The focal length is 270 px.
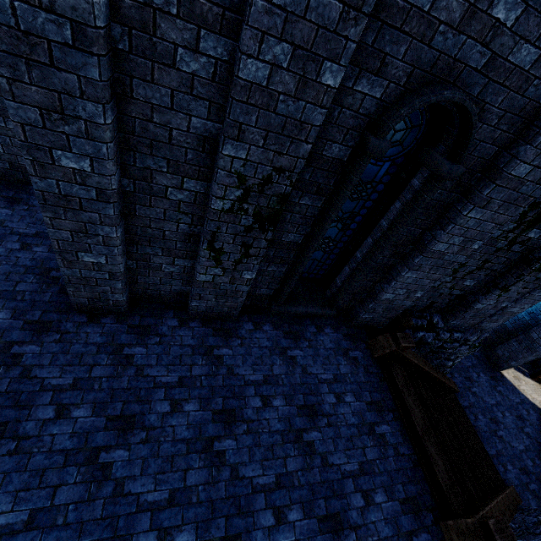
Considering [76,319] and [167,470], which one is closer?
[167,470]

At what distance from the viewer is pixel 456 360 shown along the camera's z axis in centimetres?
866

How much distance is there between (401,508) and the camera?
4332 millimetres

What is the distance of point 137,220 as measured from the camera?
383cm

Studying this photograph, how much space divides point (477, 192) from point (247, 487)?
551 centimetres

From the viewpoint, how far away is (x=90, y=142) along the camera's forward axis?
2730mm

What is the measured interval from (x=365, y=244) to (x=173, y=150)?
3519 mm

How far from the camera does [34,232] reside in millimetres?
5484

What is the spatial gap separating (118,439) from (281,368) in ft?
9.20

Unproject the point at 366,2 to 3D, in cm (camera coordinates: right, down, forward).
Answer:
(79, -221, 222)

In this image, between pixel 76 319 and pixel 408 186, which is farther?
pixel 76 319

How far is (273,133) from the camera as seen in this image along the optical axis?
291 centimetres

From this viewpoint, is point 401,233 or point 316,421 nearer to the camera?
point 401,233

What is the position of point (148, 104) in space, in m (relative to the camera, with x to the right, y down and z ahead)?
(-1.26, -1.72, 2.80)

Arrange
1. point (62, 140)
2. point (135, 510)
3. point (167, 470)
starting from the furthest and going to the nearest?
point (167, 470), point (135, 510), point (62, 140)

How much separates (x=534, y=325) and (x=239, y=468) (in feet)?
42.6

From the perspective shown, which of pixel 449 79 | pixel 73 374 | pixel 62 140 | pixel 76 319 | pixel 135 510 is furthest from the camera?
pixel 76 319

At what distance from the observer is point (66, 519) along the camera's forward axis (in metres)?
3.14

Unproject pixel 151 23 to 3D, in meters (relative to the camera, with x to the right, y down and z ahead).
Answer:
(-1.03, -2.15, 2.35)

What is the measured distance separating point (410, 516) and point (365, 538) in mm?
920

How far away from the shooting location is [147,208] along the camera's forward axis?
3715 millimetres

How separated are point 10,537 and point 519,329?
615 inches

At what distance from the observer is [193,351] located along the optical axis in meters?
4.92
